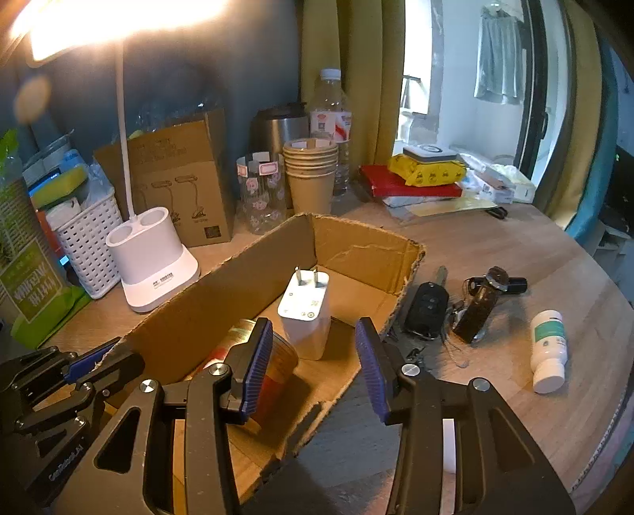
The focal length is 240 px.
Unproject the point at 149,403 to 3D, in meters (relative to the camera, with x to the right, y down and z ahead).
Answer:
(-0.052, 0.046, 0.054)

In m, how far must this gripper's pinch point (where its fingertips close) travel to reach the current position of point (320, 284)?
0.050

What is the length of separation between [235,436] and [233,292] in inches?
4.55

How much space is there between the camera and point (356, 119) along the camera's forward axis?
374 mm

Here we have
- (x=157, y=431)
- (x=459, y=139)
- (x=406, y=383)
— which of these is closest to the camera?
(x=157, y=431)

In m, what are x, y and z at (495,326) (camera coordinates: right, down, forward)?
(0.190, 0.070, 0.197)

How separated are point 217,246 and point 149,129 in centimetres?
20.9

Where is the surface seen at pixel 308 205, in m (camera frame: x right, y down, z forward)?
(-0.007, -0.073, 0.327)

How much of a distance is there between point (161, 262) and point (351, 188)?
338mm

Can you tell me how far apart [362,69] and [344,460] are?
492mm

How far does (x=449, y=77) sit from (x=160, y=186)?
7.964 feet

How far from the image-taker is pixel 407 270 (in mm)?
207

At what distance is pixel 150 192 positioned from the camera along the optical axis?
10.07 inches

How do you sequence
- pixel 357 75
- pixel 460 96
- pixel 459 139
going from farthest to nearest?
1. pixel 459 139
2. pixel 460 96
3. pixel 357 75

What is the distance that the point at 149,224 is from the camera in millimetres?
254

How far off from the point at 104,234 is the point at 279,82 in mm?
332

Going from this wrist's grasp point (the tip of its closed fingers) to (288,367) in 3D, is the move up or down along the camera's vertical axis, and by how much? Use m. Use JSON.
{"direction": "down", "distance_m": 0.034}

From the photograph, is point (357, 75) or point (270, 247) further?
point (357, 75)

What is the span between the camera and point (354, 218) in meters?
0.365

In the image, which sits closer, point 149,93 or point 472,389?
point 472,389

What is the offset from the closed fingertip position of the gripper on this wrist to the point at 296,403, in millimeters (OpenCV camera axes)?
(-13, 69, 27)

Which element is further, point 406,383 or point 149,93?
point 149,93

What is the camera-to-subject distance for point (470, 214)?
36.9 centimetres

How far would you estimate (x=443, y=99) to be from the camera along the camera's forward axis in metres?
1.648

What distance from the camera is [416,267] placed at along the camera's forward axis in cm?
17.0

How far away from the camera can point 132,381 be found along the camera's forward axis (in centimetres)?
12.6

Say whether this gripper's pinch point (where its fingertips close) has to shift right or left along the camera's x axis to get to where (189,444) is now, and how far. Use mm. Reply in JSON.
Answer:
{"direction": "left", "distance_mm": 33}
